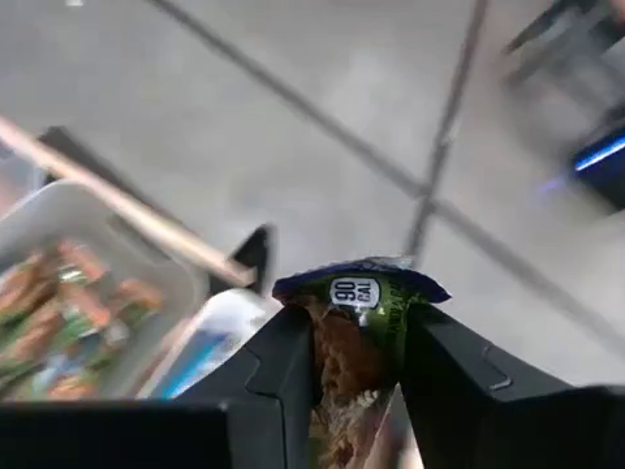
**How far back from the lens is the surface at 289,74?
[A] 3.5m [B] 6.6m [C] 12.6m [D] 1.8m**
D

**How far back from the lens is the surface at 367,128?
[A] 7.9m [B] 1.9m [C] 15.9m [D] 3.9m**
B

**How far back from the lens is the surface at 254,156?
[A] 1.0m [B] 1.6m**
B

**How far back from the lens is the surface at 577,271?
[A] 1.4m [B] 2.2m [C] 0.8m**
B

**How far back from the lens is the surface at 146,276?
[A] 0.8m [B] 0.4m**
B

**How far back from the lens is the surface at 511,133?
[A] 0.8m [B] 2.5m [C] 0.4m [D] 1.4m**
B

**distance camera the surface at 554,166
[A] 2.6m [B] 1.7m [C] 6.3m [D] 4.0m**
A

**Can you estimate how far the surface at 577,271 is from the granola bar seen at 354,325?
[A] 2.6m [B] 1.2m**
A

